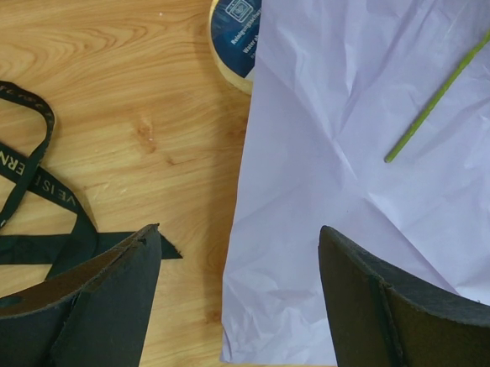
Pixel (376,305) or pixel (293,19): which one is farther away from the camera? Answer in a sentence.
As for pixel (376,305) and pixel (293,19), the farther away is pixel (293,19).
Pixel (65,71) or pixel (227,312): which one is farther away from the camera? Answer in a sentence.
As for pixel (65,71) and pixel (227,312), the farther away is pixel (65,71).
How far does the camera sit from pixel (113,166) in inches? Round it. Answer in a sentence.
The image puts pixel (113,166) at a depth of 12 inches.
